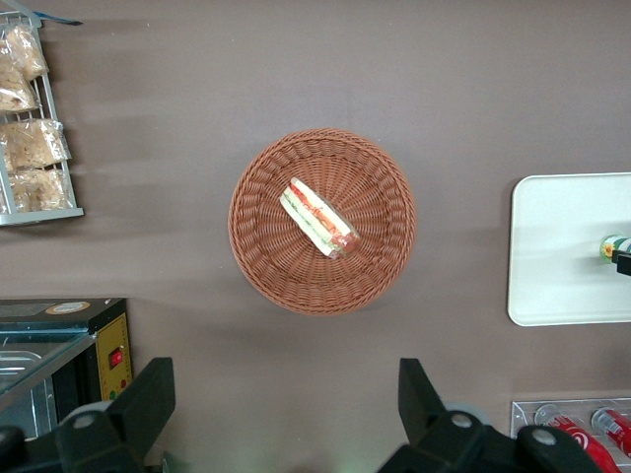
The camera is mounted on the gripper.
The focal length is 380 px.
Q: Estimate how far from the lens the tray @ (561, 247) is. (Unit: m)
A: 0.635 m
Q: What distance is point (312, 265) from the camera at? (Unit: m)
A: 0.621 m
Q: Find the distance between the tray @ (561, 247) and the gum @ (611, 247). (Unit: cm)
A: 7.5 cm
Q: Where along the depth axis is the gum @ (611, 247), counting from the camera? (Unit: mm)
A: 622 mm
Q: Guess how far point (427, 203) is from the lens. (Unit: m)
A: 0.624 m
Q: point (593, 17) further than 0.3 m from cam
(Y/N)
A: Y
